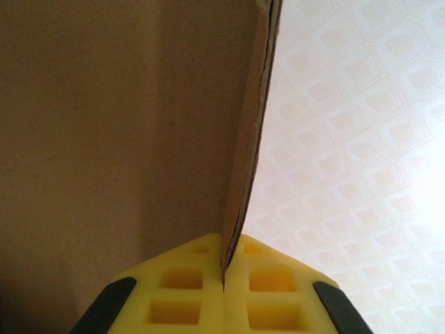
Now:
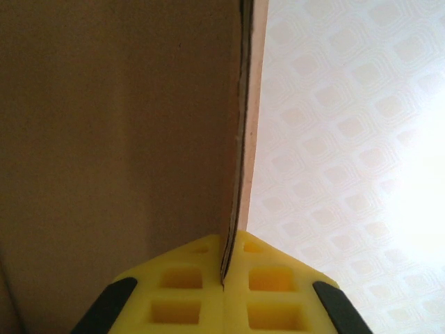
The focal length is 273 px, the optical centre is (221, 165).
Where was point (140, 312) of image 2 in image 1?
on the gripper
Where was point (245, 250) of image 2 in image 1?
on the gripper
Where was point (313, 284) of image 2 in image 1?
on the gripper
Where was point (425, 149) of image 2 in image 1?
out of view
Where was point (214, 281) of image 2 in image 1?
on the gripper
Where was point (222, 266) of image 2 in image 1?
on the gripper
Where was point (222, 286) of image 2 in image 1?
on the gripper
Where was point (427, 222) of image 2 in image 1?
out of view
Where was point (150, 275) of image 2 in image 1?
on the gripper
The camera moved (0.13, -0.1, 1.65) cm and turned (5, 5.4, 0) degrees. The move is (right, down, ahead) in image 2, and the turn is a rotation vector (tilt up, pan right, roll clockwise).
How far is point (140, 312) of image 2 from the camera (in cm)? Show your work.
Match in image 1: it moves with the camera, so can't triangulate
Estimated depth ≈ 5.5 cm
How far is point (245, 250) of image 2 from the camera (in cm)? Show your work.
Match in image 1: it moves with the camera, so can't triangulate
Estimated depth ≈ 8.1 cm
